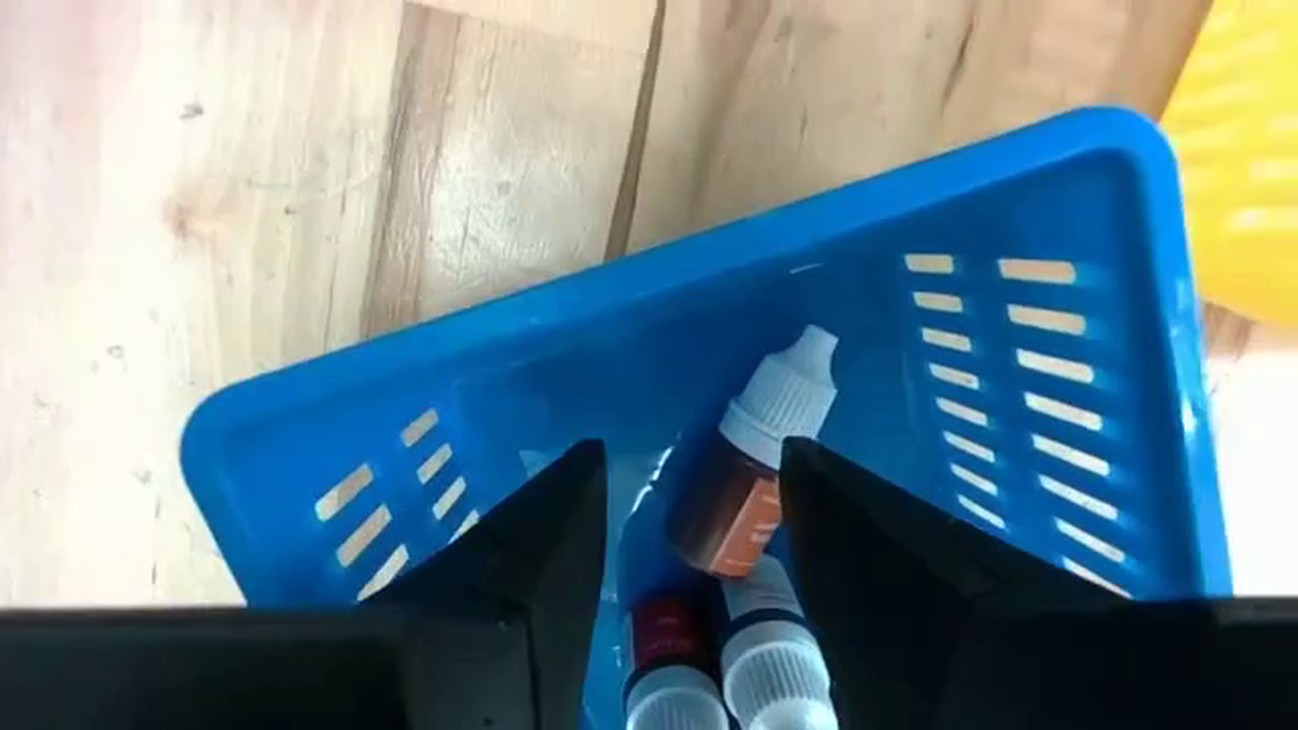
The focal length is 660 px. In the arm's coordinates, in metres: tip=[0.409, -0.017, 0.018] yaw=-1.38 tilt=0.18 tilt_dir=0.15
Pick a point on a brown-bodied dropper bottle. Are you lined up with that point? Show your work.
Brown-bodied dropper bottle: pixel (747, 477)
Going straight down, the gripper lands at: (700, 450)
Gap right in the image ≈ 0.008 m
Gap up in the image ≈ -0.002 m
Image right, in the arm's axes = (cos(yaw), sin(yaw)) = (cos(-1.38), sin(-1.38)) = (0.190, -0.982)
Image up, in the arm's axes = (-sin(yaw), cos(yaw)) = (0.982, 0.190)
Move = gap right × image right + gap up × image up = 0.008 × (0.190, -0.982) + (-0.002) × (0.982, 0.190) = (0.000, -0.008) m
Target = tip + move = (0.409, -0.017) + (0.000, -0.008) = (0.409, -0.025) m
Length of the move = √(0.000² + (-0.008)²) = 0.008 m
Lined up (within 0.02 m)? 0.008 < 0.02, so yes
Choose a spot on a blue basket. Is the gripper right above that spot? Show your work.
Blue basket: pixel (1015, 347)
Going straight down, the gripper lands at: (700, 450)
Gap right in the image ≈ 0.044 m
Gap up in the image ≈ 0.023 m
Image right, in the arm's axes = (cos(yaw), sin(yaw)) = (cos(-1.38), sin(-1.38)) = (0.190, -0.982)
Image up, in the arm's axes = (-sin(yaw), cos(yaw)) = (0.982, 0.190)
Move = gap right × image right + gap up × image up = 0.044 × (0.190, -0.982) + 0.023 × (0.982, 0.190) = (0.031, -0.039) m
Target = tip + move = (0.409, -0.017) + (0.031, -0.039) = (0.440, -0.056) m
Length of the move = √(0.031² + (-0.039)²) = 0.050 m
Lined up (within 0.02 m)? 0.050 ≥ 0.02, so no
